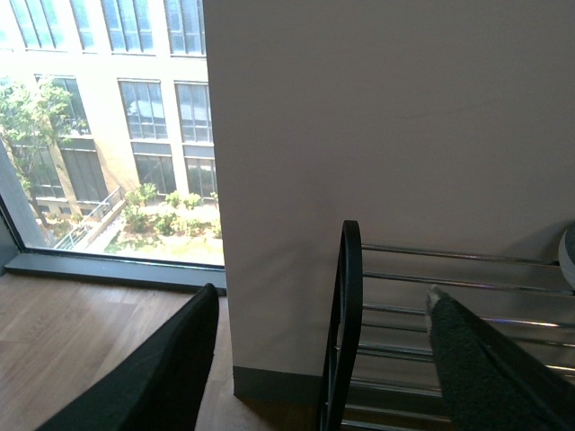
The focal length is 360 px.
How far does the surface at [298, 57] lie from the point of view of this shot? Answer in inches. Number only. 16.4
How far does the surface at [437, 200] lie from the point of view of this shot? Answer in inches. Number only. 19.6
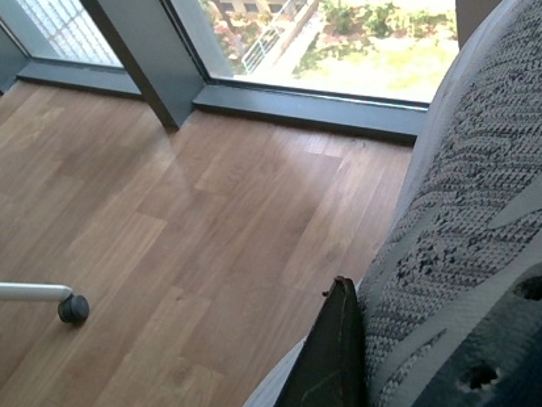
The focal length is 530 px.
How far does the surface at [271, 5] lie from the point of view of this shot? Answer in inches. Number only. 46.1
How far does the surface at [206, 4] lie from the point of view of this shot? Answer in inches. Number only. 49.9
